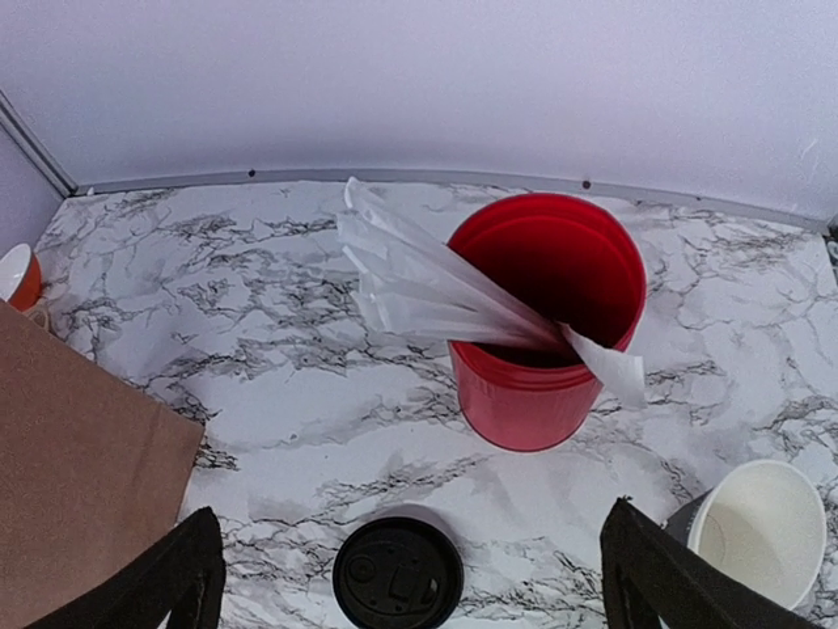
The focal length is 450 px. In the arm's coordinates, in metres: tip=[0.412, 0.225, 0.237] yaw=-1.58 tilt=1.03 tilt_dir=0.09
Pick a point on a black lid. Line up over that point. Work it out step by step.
Black lid: at (397, 577)
Going straight down, the gripper lands at: (459, 556)
Error right in the image ≈ -0.041 m
Error up in the image ≈ -0.013 m
Image right, in the arm's axes = (cos(yaw), sin(yaw)) = (cos(-1.58), sin(-1.58)) = (-0.009, -1.000)
Image up, in the arm's axes = (-sin(yaw), cos(yaw)) = (1.000, -0.009)
Move = error right · image right + error up · image up = -0.041 · (-0.009, -1.000) + (-0.013) · (1.000, -0.009) = (-0.013, 0.041) m
Target = tip + move = (0.412, 0.225) + (-0.013, 0.041) = (0.399, 0.266) m
Distance to move = √((-0.013)² + 0.041²) = 0.043 m
Lined up already (within 0.02 m)? 0.043 ≥ 0.02, so no
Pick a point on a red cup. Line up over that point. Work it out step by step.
Red cup: at (554, 249)
Going straight down, the gripper lands at: (459, 556)
Error right in the image ≈ 0.071 m
Error up in the image ≈ 0.160 m
Image right, in the arm's axes = (cos(yaw), sin(yaw)) = (cos(-1.58), sin(-1.58)) = (-0.009, -1.000)
Image up, in the arm's axes = (-sin(yaw), cos(yaw)) = (1.000, -0.009)
Move = error right · image right + error up · image up = 0.071 · (-0.009, -1.000) + 0.160 · (1.000, -0.009) = (0.159, -0.072) m
Target = tip + move = (0.412, 0.225) + (0.159, -0.072) = (0.571, 0.153) m
Distance to move = √(0.159² + (-0.072)²) = 0.175 m
Lined up already (within 0.02 m)? 0.175 ≥ 0.02, so no
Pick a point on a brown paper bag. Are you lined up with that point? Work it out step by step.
Brown paper bag: at (97, 457)
Going straight down, the gripper lands at: (459, 556)
Error right in the image ≈ -0.233 m
Error up in the image ≈ 0.043 m
Image right, in the arm's axes = (cos(yaw), sin(yaw)) = (cos(-1.58), sin(-1.58)) = (-0.009, -1.000)
Image up, in the arm's axes = (-sin(yaw), cos(yaw)) = (1.000, -0.009)
Move = error right · image right + error up · image up = -0.233 · (-0.009, -1.000) + 0.043 · (1.000, -0.009) = (0.045, 0.233) m
Target = tip + move = (0.412, 0.225) + (0.045, 0.233) = (0.457, 0.458) m
Distance to move = √(0.045² + 0.233²) = 0.237 m
Lined up (within 0.02 m)? 0.237 ≥ 0.02, so no
